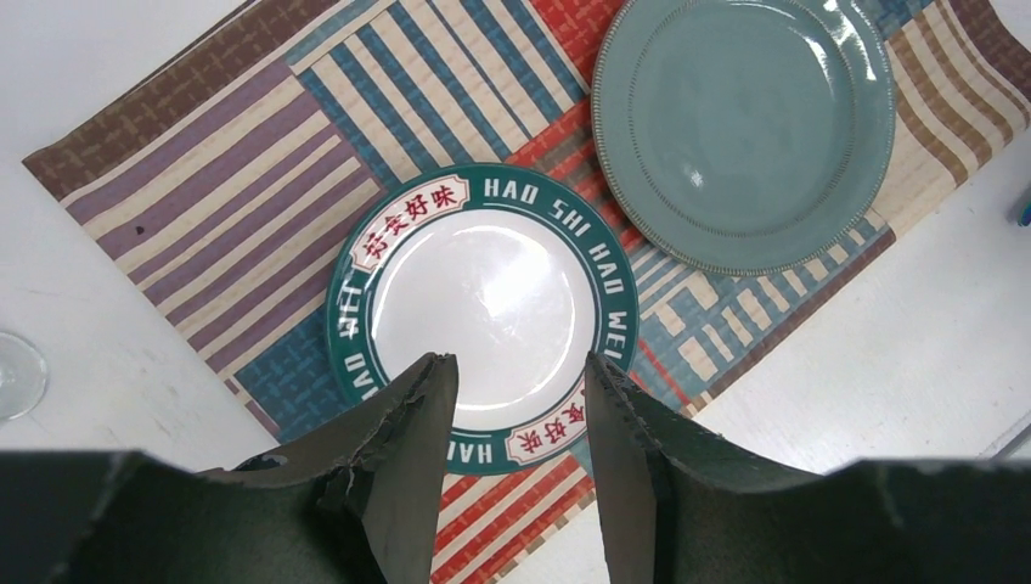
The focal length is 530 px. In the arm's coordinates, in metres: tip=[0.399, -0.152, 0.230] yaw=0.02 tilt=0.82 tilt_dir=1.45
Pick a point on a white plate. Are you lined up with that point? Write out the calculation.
White plate: at (486, 305)
Spot straight below the gripper: (476, 303)
Gap right in the picture ≈ 0.007 m
Gap up in the picture ≈ -0.002 m
Picture right, in the arm's axes = (cos(yaw), sin(yaw)) = (cos(0.02), sin(0.02)) = (1.000, 0.020)
Picture up, in the arm's axes = (-sin(yaw), cos(yaw)) = (-0.020, 1.000)
Move = gap right · picture right + gap up · picture up = 0.007 · (1.000, 0.020) + (-0.002) · (-0.020, 1.000) = (0.007, -0.002) m
Goal = tip + move = (0.399, -0.152) + (0.007, -0.002) = (0.406, -0.154) m
Distance to move = √(0.007² + (-0.002)²) = 0.007 m
Lined up (within 0.02 m)? 0.007 < 0.02, so yes
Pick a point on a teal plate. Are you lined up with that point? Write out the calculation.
Teal plate: at (743, 122)
Spot straight below the gripper: (476, 303)
Gap right in the picture ≈ 0.187 m
Gap up in the picture ≈ 0.125 m
Picture right, in the arm's axes = (cos(yaw), sin(yaw)) = (cos(0.02), sin(0.02)) = (1.000, 0.020)
Picture up, in the arm's axes = (-sin(yaw), cos(yaw)) = (-0.020, 1.000)
Move = gap right · picture right + gap up · picture up = 0.187 · (1.000, 0.020) + 0.125 · (-0.020, 1.000) = (0.184, 0.129) m
Goal = tip + move = (0.399, -0.152) + (0.184, 0.129) = (0.583, -0.023) m
Distance to move = √(0.184² + 0.129²) = 0.225 m
Lined up (within 0.02 m)? 0.225 ≥ 0.02, so no
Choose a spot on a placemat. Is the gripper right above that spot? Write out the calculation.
Placemat: at (232, 183)
Spot straight below the gripper: (476, 303)
Gap right in the picture ≈ -0.153 m
Gap up in the picture ≈ 0.078 m
Picture right, in the arm's axes = (cos(yaw), sin(yaw)) = (cos(0.02), sin(0.02)) = (1.000, 0.020)
Picture up, in the arm's axes = (-sin(yaw), cos(yaw)) = (-0.020, 1.000)
Move = gap right · picture right + gap up · picture up = -0.153 · (1.000, 0.020) + 0.078 · (-0.020, 1.000) = (-0.155, 0.075) m
Goal = tip + move = (0.399, -0.152) + (-0.155, 0.075) = (0.244, -0.077) m
Distance to move = √((-0.155)² + 0.075²) = 0.172 m
Lined up (within 0.02 m)? 0.172 ≥ 0.02, so no
